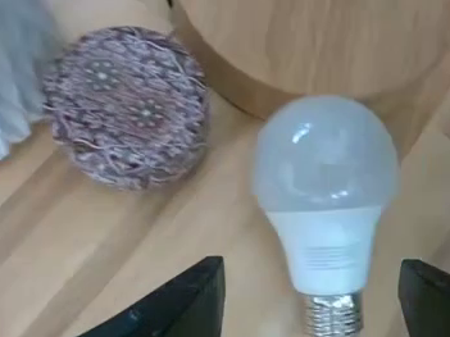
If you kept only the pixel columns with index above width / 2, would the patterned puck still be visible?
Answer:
no
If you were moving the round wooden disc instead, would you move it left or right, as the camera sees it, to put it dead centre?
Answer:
left
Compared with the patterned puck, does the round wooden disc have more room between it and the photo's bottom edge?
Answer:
yes
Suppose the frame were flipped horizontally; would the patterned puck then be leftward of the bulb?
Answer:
no
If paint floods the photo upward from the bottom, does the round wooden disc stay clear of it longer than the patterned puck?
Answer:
yes
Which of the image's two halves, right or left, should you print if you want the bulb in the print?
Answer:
right
